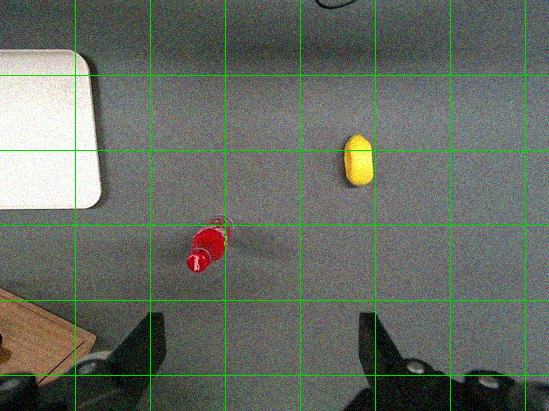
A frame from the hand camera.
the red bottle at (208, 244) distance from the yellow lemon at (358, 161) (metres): 0.275
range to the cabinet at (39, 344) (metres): 0.560
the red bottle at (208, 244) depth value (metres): 0.462
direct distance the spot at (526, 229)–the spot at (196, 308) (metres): 0.647
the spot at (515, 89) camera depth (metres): 0.576
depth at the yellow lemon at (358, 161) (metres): 0.544
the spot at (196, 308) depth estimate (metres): 0.639
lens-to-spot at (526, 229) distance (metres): 0.620
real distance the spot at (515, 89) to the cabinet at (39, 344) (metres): 0.937
